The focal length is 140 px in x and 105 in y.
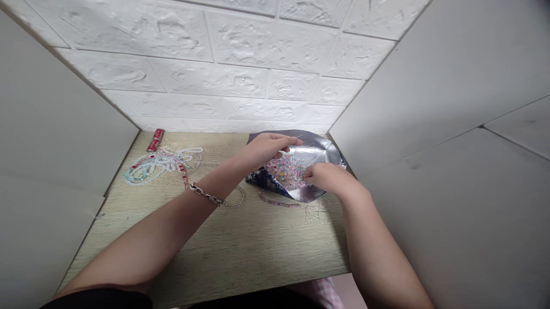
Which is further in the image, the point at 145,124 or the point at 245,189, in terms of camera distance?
the point at 145,124

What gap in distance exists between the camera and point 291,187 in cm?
28.9

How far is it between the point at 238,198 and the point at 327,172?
6.96 inches

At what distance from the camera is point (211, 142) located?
35.9 cm

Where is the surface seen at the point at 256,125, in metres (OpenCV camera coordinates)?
(-0.048, -0.111, 0.389)

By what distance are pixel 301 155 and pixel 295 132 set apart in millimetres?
84

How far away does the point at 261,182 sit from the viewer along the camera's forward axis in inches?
10.61

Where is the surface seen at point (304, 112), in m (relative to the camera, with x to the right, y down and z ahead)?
(0.083, -0.151, 0.363)

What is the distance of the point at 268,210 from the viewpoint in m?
0.257

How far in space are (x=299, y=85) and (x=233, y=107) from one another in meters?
0.161

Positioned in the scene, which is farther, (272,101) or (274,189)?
(272,101)

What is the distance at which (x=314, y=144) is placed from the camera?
1.170 ft

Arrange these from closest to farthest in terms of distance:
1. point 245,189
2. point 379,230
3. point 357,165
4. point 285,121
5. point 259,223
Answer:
point 379,230 → point 259,223 → point 245,189 → point 357,165 → point 285,121

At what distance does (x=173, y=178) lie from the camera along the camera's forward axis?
28.0cm

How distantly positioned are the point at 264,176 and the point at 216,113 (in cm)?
23.6

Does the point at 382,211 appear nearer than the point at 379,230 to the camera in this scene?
No

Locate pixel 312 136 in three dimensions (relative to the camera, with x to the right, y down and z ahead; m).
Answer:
(0.097, -0.062, 0.337)

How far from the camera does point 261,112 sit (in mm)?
344

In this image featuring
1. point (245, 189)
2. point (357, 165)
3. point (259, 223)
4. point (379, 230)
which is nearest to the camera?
point (379, 230)

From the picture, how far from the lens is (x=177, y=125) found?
0.361 meters

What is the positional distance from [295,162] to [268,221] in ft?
0.589

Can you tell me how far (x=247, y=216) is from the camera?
0.806ft

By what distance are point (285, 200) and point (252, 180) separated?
0.276 feet
